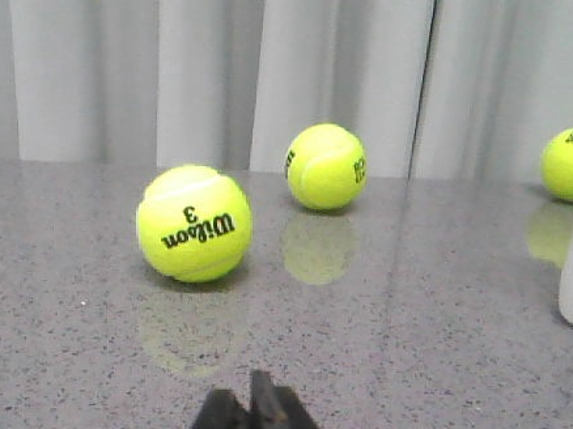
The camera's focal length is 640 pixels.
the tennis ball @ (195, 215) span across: 65 millimeters
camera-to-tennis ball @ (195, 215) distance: 354 millimeters
